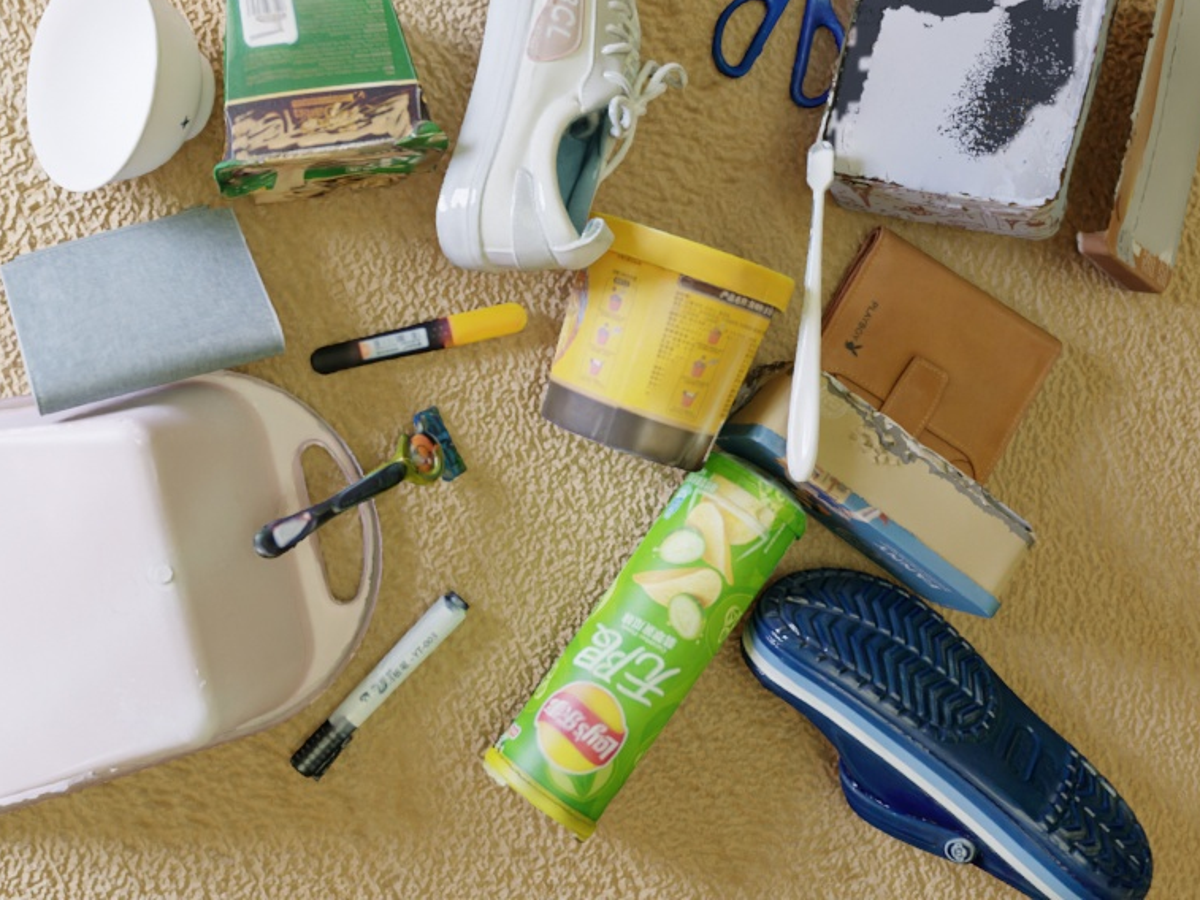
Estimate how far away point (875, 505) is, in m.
0.78
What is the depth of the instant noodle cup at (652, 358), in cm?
78.4
